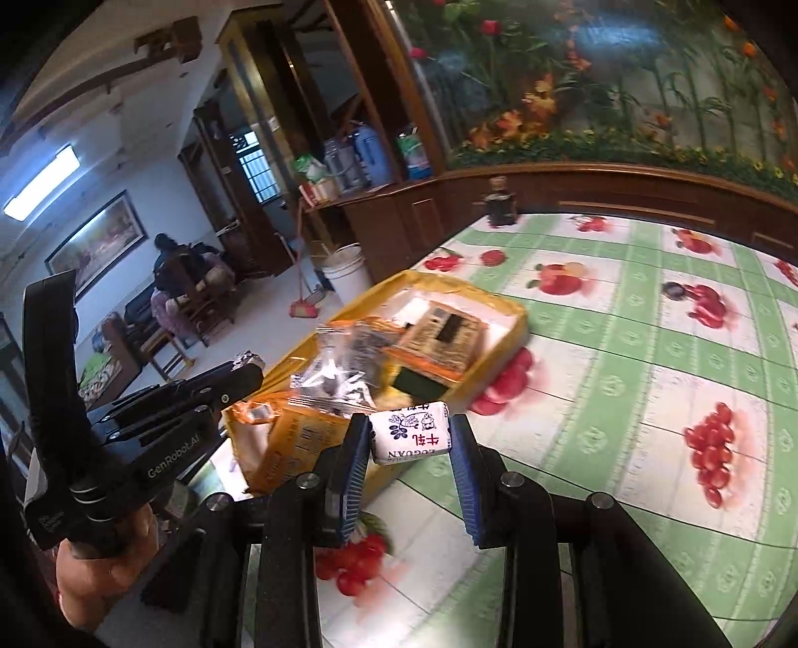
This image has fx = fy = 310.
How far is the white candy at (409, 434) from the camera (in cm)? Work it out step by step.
True span: about 2.1 cm
Opposite edges: (405, 407), (414, 459)
Apparent span = sqrt((414 - 405)^2 + (459 - 407)^2) = 53 px
Distance from the camera = focal length * true span / apparent span = 310 * 2.1 / 53 = 12.3 cm
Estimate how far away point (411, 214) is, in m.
1.44
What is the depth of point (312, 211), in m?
1.97
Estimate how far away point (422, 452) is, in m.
0.11
